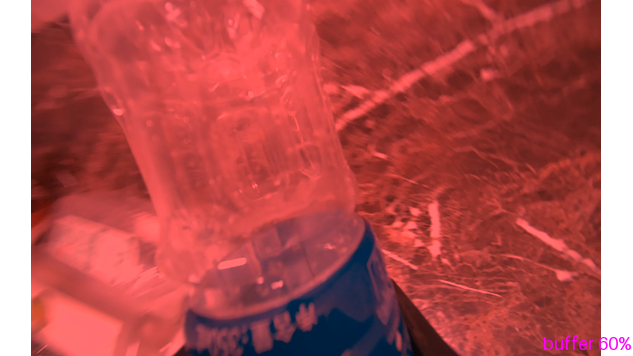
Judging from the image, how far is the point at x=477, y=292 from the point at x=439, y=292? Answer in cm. approx 2.5 centimeters
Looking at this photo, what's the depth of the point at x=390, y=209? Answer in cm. I'd say 16.0 centimeters.
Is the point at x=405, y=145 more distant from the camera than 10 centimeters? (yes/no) yes
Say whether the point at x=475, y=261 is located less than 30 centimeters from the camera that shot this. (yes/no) yes
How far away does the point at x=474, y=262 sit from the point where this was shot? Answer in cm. Close to 14.5 centimeters.
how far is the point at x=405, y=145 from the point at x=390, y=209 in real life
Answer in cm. About 4.9 centimeters, straight-line.
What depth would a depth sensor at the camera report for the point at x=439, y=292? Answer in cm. 15.0 centimeters or so.
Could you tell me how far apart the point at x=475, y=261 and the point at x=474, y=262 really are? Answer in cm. It's about 0.1 centimeters.
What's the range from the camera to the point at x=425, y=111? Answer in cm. 15.7 centimeters, roughly.
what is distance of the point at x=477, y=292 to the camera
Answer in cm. I'd say 14.4 centimeters.
